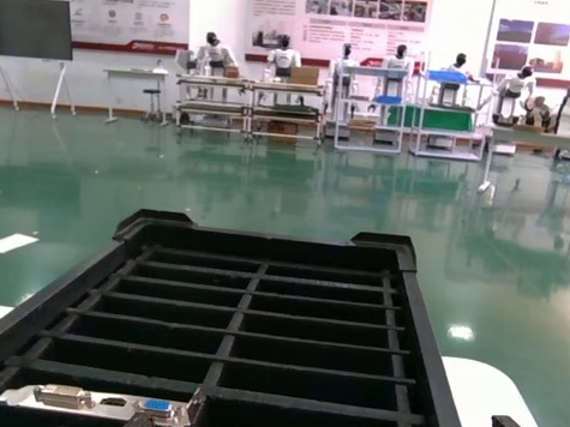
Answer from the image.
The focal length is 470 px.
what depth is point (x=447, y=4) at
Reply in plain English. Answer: 5.84 m or so.
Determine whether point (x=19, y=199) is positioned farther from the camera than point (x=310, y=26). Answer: No
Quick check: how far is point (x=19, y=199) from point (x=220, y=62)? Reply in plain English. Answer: Somewhere around 3.42 m.
